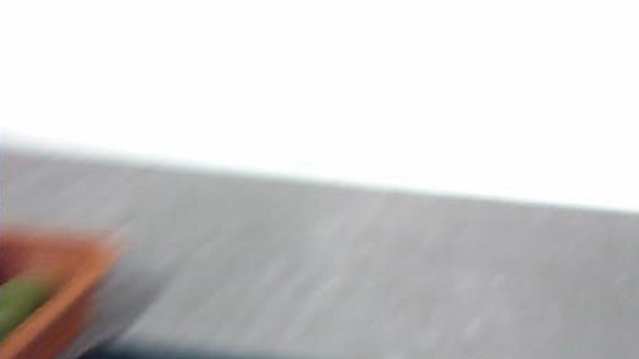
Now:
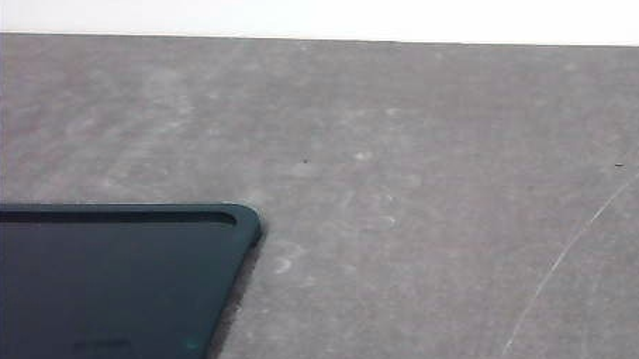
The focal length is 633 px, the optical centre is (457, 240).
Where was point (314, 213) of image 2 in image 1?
out of view
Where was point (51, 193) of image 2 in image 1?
[254, 347]
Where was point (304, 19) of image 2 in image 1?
[432, 179]
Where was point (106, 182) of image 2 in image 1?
[290, 339]
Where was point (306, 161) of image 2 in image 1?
[431, 330]
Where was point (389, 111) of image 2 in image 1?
[495, 282]
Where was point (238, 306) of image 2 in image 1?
out of view
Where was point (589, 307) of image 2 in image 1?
out of view
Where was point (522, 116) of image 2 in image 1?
[603, 295]
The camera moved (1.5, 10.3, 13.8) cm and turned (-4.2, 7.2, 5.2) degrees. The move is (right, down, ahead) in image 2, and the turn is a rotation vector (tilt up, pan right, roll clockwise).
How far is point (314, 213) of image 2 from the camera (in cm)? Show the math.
Same point in image 1: out of view, so can't triangulate
Depth by eye: about 39.5 cm
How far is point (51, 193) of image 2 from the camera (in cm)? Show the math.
Same point in image 1: (254, 347)
Lens distortion: small
Corrected for the turn = (254, 347) rotated by (4.2, -7.2, -5.2) degrees = (174, 326)
Shift in y = 326 - 193 = 133 px
Pixels from centre = 326 - 240 = 86 px
Depth = (focal length * move down - pixels from centre * move ahead) / shift = (633 * 10.3 - 86 * 13.8) / 133 = (6519.9 - 1186.8) / 133 = 5333.1 / 133 = 40.1 cm
